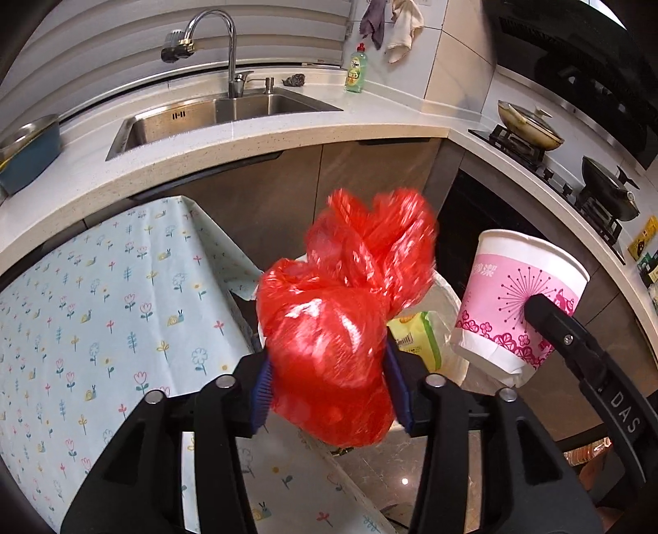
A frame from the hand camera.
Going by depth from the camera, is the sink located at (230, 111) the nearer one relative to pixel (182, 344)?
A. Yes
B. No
B
